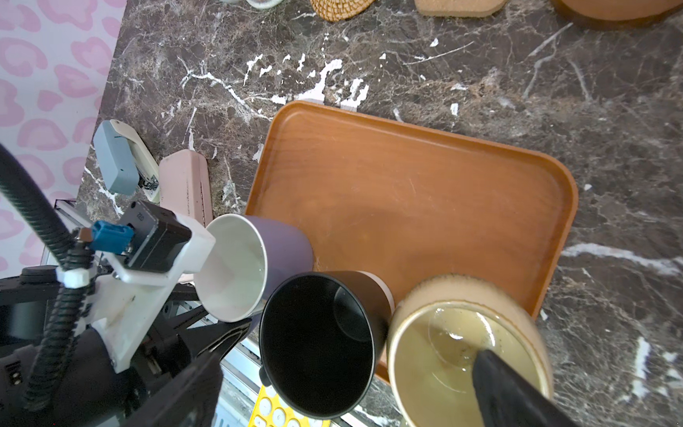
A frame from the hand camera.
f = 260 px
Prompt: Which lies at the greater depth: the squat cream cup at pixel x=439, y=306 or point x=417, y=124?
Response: Point x=417, y=124.

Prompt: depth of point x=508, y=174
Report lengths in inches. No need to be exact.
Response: 9 in.

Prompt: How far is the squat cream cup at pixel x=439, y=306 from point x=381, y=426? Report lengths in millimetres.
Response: 175 mm.

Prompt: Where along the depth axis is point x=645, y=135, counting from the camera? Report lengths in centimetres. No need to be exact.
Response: 19 cm.

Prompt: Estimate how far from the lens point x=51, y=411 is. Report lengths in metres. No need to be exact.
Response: 0.14 m.

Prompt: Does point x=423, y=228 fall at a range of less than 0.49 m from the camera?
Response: Yes.

